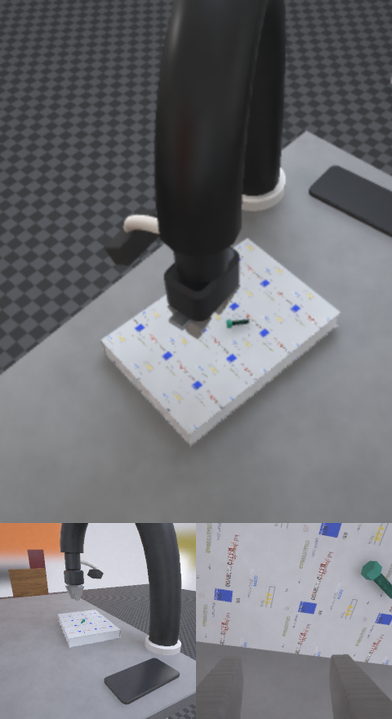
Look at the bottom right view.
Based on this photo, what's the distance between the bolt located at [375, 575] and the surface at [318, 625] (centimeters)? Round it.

The distance is about 5 centimeters.

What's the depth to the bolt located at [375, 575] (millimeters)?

Somewhere near 146 millimeters.

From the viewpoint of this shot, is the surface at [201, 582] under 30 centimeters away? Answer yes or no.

yes

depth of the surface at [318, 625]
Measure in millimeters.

About 177 millimeters from the camera.

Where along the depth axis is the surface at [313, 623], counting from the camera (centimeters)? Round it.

Its depth is about 18 centimeters.

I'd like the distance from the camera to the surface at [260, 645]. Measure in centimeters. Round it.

That's 18 centimeters.

